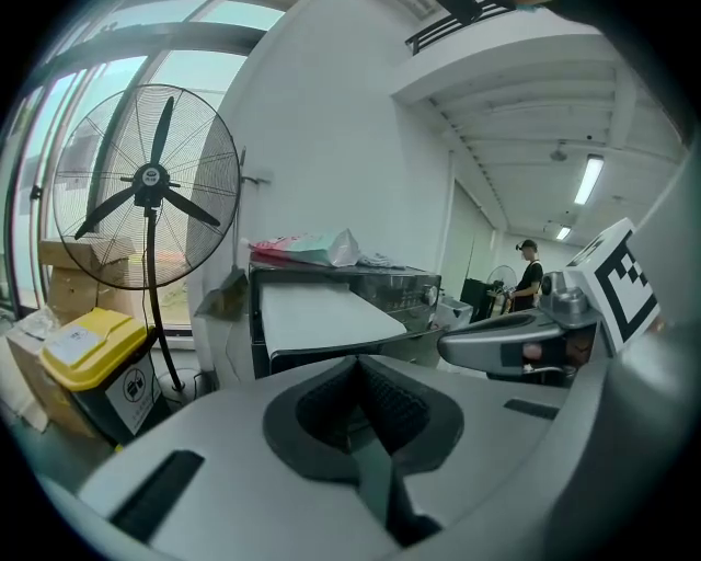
Compute the norm of the vector from the spot at x=483, y=247 to the spot at x=346, y=205.
(A) 18.87 m
(B) 41.12 m
(C) 8.65 m
(D) 3.97 m
(D) 3.97 m

Work out how far the spot at x=461, y=196 is from the camera's viewpoint.
(A) 2.21 m
(B) 1.43 m
(A) 2.21 m

What is the depth value of the spot at x=346, y=205?
(A) 1.06 m
(B) 0.25 m
(C) 0.12 m
(D) 0.51 m
(A) 1.06 m

